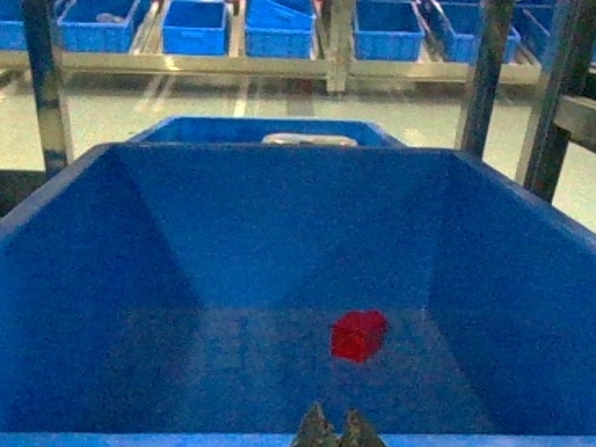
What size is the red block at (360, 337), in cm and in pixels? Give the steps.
True span ≈ 4.6 cm
Opposite edges: (360, 312), (360, 362)
Span in pixels = 362 - 312 = 50 px
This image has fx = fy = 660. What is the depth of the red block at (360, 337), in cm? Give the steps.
Distance = focal length * true span / span in pixels = 660 * 4.6 / 50 = 60.7 cm
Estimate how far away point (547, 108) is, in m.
0.951
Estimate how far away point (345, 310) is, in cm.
68.0
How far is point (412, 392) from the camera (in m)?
0.541
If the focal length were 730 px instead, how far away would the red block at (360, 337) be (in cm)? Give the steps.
Distance = focal length * true span / span in pixels = 730 * 4.6 / 50 = 67.2 cm
